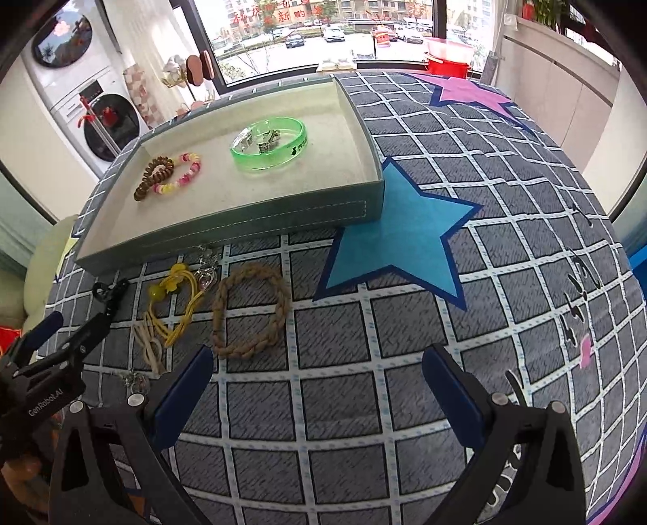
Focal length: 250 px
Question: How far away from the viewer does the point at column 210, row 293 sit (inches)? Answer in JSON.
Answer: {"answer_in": 6.1}

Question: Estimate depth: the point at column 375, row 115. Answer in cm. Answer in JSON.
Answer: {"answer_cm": 23.0}

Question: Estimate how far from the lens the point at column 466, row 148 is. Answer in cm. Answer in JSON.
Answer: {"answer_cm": 18.5}

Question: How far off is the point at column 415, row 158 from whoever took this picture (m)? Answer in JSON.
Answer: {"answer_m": 0.186}

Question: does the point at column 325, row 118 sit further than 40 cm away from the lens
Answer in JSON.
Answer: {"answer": false}

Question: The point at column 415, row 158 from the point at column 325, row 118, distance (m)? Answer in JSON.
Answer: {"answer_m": 0.114}

